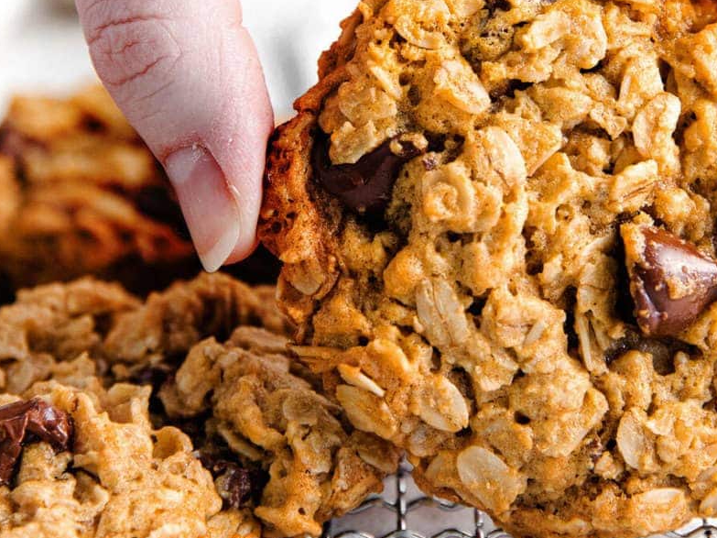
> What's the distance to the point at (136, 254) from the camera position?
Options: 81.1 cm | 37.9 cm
37.9 cm
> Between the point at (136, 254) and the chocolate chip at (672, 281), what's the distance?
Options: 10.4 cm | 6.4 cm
10.4 cm
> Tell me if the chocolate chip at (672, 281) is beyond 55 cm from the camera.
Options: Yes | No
No
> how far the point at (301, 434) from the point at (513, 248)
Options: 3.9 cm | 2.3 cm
3.9 cm
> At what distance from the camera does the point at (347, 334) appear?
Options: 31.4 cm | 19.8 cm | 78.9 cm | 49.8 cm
31.4 cm
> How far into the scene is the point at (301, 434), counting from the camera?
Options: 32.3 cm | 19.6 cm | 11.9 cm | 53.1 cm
32.3 cm
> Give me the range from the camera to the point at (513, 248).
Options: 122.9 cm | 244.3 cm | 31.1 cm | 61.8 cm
31.1 cm
